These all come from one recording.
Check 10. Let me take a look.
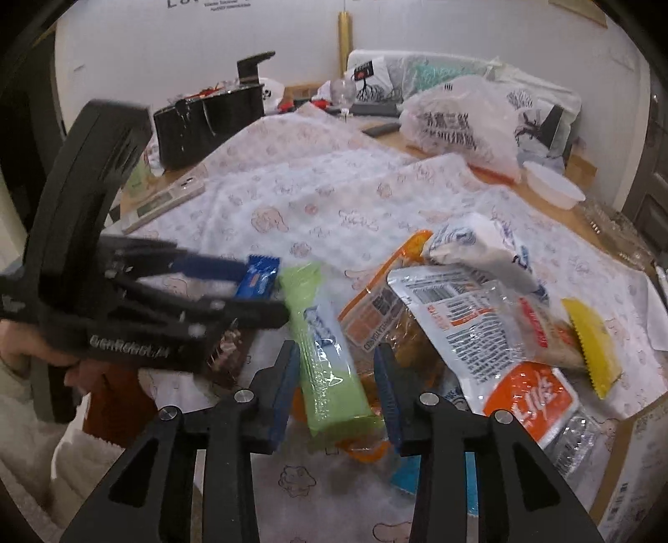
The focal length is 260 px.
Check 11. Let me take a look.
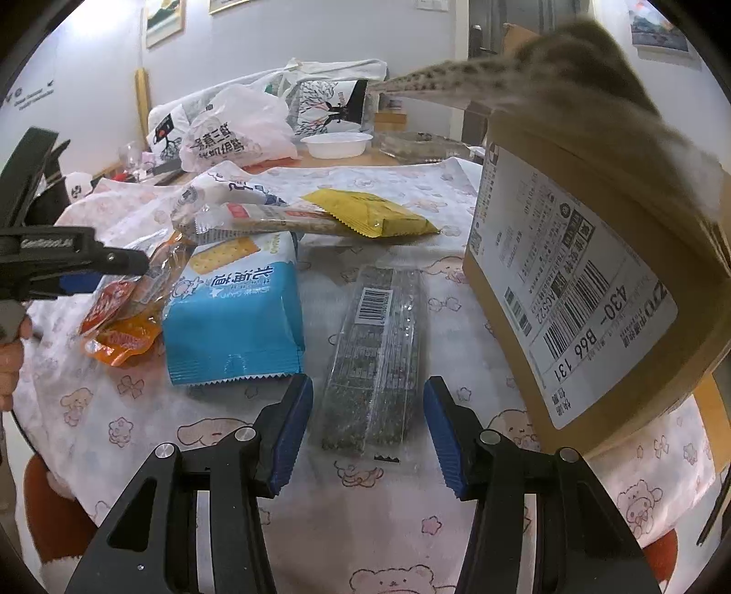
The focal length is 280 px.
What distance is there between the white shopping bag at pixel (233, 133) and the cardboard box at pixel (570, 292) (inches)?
19.6
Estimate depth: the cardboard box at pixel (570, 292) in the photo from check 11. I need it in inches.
3.4
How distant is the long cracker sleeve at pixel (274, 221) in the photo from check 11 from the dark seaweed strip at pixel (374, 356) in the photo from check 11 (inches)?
4.0
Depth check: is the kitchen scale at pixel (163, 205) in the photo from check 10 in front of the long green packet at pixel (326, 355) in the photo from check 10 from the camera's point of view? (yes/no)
no
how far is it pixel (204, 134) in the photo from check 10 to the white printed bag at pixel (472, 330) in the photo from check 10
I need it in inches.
22.7
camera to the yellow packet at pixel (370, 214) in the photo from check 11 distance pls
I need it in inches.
7.5
